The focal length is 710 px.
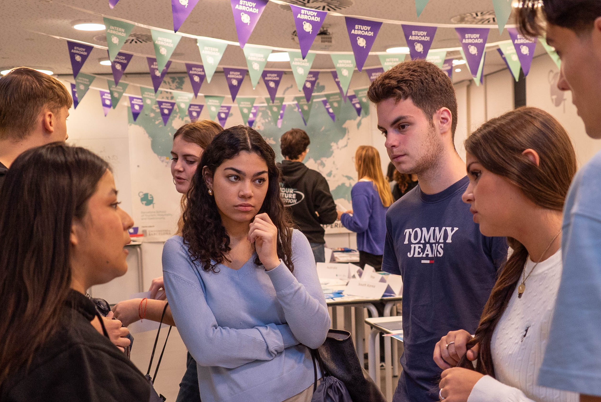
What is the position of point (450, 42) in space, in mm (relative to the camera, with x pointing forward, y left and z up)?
(8320, -1763, 1855)

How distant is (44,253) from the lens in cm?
108

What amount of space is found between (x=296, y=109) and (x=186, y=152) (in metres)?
7.77

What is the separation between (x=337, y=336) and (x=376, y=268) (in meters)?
4.07

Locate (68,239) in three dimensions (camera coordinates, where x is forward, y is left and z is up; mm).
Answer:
(1105, 361, -61)

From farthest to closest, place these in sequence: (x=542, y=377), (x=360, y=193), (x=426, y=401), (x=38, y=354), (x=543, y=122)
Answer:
1. (x=360, y=193)
2. (x=426, y=401)
3. (x=543, y=122)
4. (x=38, y=354)
5. (x=542, y=377)

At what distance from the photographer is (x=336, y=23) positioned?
707 cm

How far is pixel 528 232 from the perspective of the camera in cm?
140

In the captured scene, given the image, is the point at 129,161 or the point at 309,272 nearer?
the point at 309,272

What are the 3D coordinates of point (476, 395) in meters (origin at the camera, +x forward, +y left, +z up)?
(1.23, -0.31, -0.34)

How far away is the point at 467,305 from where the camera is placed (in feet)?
6.13

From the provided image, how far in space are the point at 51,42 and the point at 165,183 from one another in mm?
3135

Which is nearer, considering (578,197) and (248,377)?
(578,197)

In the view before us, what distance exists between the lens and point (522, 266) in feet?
4.69

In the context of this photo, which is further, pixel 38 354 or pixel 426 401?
pixel 426 401

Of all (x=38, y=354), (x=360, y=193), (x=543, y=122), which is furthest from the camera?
(x=360, y=193)

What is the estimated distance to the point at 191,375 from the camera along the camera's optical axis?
222cm

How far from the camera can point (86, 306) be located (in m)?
1.12

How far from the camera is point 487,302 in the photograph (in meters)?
1.49

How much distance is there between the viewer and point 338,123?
416 inches

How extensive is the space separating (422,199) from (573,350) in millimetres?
1405

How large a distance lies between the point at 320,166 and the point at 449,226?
8.77 m

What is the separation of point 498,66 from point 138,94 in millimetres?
5251
